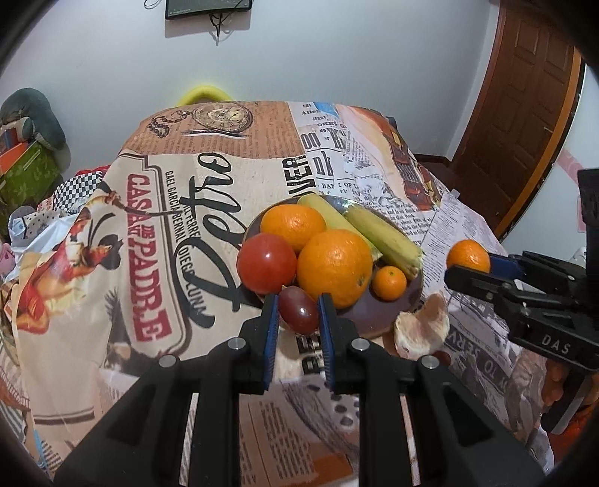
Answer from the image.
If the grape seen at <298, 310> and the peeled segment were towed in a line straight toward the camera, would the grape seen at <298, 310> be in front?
yes
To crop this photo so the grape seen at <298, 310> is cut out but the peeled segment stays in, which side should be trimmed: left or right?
left
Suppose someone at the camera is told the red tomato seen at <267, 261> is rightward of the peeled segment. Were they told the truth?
no
